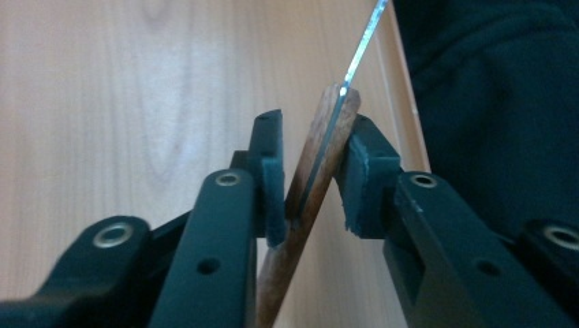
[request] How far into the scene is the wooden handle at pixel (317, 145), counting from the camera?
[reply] Approx. 9.2 cm
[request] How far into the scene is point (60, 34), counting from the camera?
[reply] Approx. 18.1 cm
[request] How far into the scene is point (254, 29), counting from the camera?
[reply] Approx. 18.2 cm
